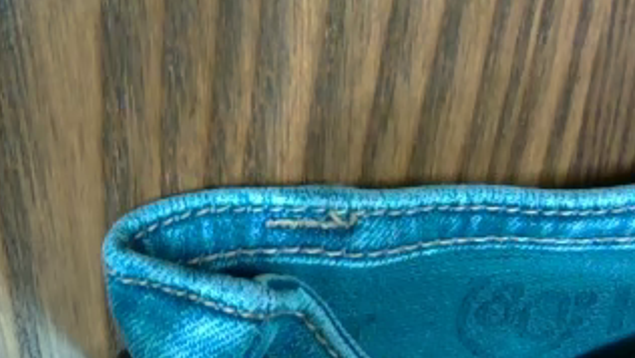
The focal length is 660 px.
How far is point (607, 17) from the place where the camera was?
0.321 feet

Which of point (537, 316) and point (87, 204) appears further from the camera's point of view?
point (537, 316)

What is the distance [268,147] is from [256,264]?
17 mm

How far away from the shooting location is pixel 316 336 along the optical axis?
9.6 centimetres

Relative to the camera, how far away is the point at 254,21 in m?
0.080

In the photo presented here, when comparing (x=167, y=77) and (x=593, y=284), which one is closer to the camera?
(x=167, y=77)

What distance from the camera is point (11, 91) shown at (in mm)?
72

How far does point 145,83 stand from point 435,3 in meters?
0.039

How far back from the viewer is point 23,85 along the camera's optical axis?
73 mm

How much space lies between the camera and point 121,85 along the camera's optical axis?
0.077m

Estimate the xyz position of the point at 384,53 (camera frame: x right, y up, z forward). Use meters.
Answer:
(0.008, 0.017, 0.089)

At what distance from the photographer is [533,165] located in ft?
0.345

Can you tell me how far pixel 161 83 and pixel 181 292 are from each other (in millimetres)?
26

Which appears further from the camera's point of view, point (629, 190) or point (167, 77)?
point (629, 190)

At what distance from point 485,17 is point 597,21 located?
0.70 inches

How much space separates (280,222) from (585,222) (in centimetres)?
4.8

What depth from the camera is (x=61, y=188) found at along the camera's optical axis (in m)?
0.080

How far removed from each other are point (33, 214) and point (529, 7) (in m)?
0.071

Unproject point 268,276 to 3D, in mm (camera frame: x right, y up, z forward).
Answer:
(-7, -14, 92)

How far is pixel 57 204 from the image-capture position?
0.265ft

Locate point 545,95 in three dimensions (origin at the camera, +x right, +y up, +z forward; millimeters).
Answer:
(32, 12, 100)
